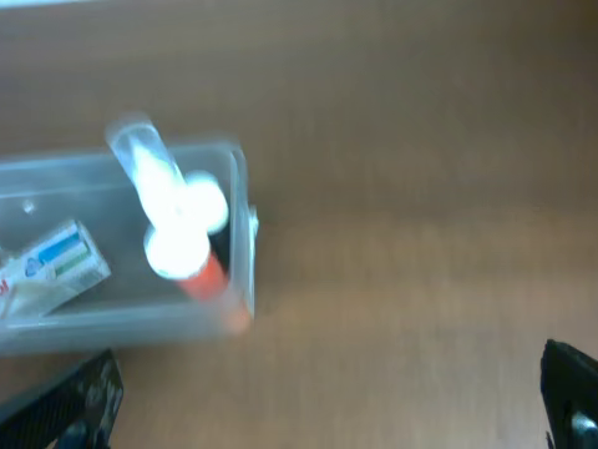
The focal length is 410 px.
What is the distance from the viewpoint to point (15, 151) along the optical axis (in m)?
0.46

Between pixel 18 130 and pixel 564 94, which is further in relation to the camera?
pixel 18 130

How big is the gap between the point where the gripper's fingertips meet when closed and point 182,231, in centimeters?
15.4

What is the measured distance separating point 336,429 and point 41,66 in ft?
1.84

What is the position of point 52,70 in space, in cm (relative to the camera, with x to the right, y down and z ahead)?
(-31.7, -19.9, 52.8)

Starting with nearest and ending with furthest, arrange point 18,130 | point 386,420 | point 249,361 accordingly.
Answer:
1. point 386,420
2. point 249,361
3. point 18,130

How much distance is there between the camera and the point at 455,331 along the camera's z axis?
0.32 metres

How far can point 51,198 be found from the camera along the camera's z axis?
0.36 metres

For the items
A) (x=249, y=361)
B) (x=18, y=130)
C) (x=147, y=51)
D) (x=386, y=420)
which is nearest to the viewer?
(x=386, y=420)

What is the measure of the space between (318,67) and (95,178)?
28.6 cm

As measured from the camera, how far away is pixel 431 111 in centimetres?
43.6

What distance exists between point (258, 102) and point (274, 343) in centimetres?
27.4

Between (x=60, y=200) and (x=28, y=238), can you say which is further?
(x=28, y=238)

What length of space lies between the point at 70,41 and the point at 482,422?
0.65 meters

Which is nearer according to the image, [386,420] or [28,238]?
[386,420]

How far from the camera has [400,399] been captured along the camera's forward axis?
0.984ft

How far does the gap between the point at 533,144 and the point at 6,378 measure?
1.730 ft

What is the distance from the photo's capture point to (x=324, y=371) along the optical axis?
315 mm

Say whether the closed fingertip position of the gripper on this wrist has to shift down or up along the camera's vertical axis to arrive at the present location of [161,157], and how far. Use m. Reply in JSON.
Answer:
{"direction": "up", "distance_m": 0.079}

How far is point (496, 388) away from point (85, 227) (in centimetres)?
39.0

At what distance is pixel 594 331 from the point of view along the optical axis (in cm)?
30.9

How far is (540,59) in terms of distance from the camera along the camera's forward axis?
0.46 meters

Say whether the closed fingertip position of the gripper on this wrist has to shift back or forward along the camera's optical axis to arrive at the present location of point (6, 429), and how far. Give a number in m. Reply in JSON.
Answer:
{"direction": "back", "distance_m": 0.034}

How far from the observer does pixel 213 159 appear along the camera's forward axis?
1.028 ft

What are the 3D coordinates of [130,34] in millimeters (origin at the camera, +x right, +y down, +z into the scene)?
(-228, -257, 551)

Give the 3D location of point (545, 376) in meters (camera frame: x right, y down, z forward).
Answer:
(0.055, 0.034, 0.088)

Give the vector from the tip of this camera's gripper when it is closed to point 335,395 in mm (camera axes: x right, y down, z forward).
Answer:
(25, 96, 211)
